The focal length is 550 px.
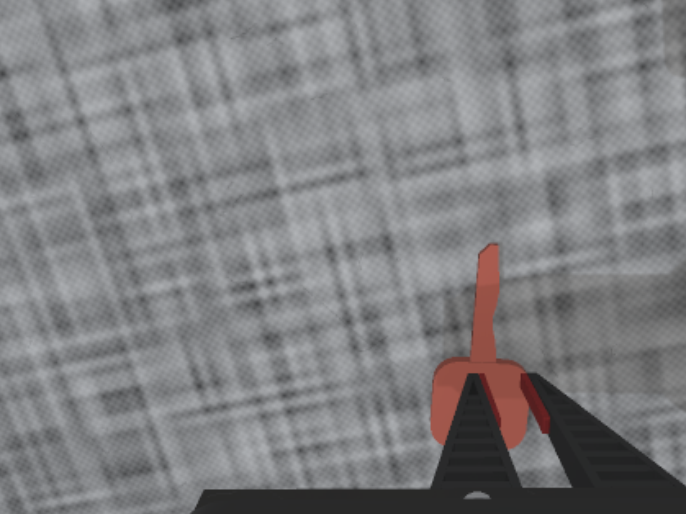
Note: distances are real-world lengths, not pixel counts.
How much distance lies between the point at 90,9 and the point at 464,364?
0.135 meters

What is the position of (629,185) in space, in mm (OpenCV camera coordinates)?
(75, -19, 138)

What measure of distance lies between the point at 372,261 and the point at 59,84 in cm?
9.4

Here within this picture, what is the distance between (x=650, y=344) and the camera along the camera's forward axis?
148 mm

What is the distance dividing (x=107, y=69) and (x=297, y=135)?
0.051 meters

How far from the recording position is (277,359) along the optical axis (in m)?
0.162

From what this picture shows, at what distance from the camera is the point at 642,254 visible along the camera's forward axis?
0.142 metres

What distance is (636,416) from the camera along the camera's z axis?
0.154 metres

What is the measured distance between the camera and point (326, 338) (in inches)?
6.23

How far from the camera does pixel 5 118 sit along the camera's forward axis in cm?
15.2

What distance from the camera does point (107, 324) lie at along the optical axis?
0.165 metres

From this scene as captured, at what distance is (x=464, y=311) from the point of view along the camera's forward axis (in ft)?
0.497

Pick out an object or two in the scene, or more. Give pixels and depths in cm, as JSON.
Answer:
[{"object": "key", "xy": [482, 360], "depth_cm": 15.2}]

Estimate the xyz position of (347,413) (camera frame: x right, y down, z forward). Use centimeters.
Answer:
(0.2, 4.6, 16.4)
